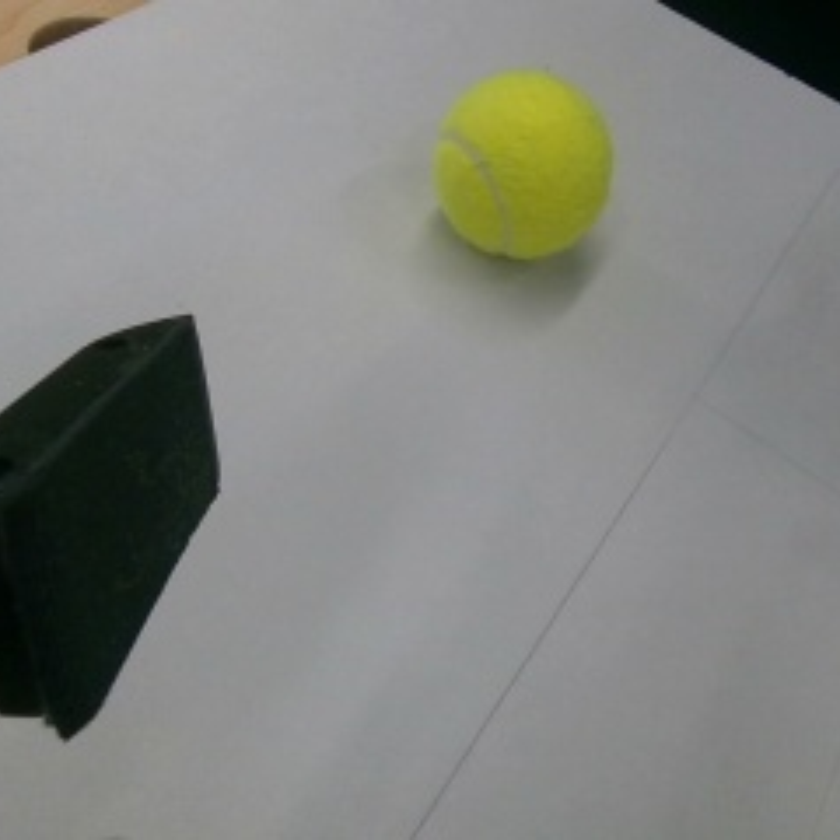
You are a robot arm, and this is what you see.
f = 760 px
Determine whether the ball is narrower than 3.2 centimetres. Return JSON. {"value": false}
Can you tell how far the ball is from the camera, in cm? Return JSON. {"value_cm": 25.6}
